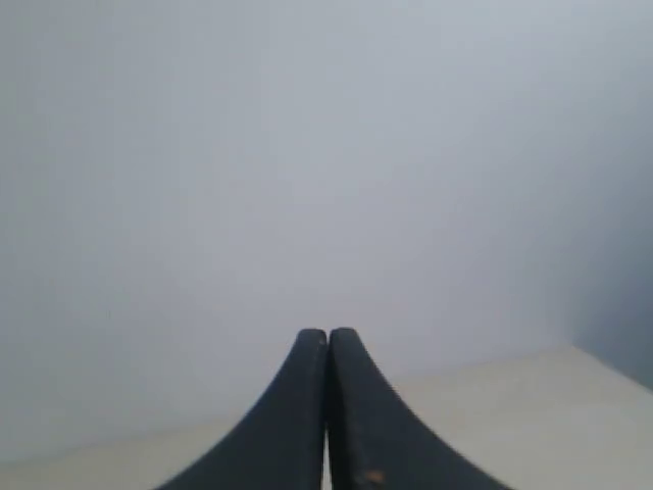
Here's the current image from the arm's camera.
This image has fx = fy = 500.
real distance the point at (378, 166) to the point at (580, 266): 33.2 centimetres
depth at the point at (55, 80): 54.4 centimetres
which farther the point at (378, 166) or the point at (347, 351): the point at (378, 166)
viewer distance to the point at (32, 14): 52.5 centimetres
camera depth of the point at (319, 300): 67.7 centimetres
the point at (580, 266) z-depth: 71.7 centimetres
